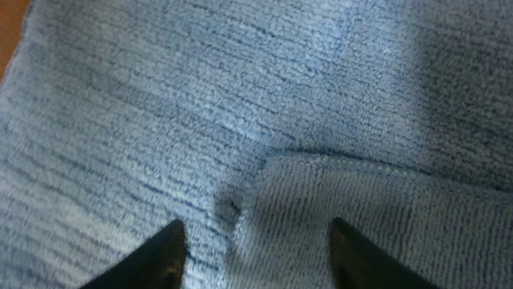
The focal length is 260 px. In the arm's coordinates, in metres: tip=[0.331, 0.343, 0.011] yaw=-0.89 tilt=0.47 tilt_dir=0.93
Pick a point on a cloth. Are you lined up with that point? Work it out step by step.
Cloth: at (159, 91)
Where the gripper would land: (257, 229)
Gap right in the picture: about -0.047 m
Gap up in the picture: about 0.059 m
Picture right, in the arm's axes = (cos(yaw), sin(yaw)) = (cos(-0.89), sin(-0.89)) = (0.629, -0.777)
Picture up, in the arm's axes = (-sin(yaw), cos(yaw)) = (0.777, 0.629)
Move = gap right * picture right + gap up * picture up = -0.047 * (0.629, -0.777) + 0.059 * (0.777, 0.629) = (0.016, 0.074) m
Goal = tip + move = (0.331, 0.343) + (0.016, 0.074) = (0.347, 0.417) m
Distance to move = sqrt(0.016^2 + 0.074^2) = 0.076 m
Lined up (within 0.02 m)? 0.076 >= 0.02, so no
